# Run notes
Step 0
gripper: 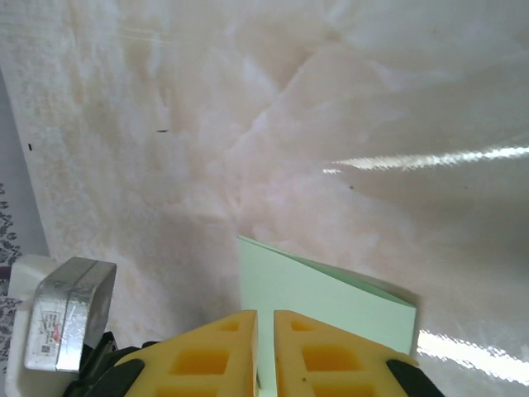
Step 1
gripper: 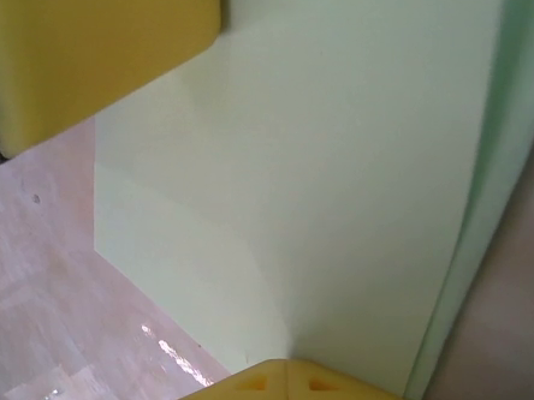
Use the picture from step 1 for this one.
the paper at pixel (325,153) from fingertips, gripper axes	5 millimetres right, 48 millimetres up and 0 millimetres back
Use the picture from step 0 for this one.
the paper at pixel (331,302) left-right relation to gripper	Right
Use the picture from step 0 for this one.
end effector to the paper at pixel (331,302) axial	33 millimetres
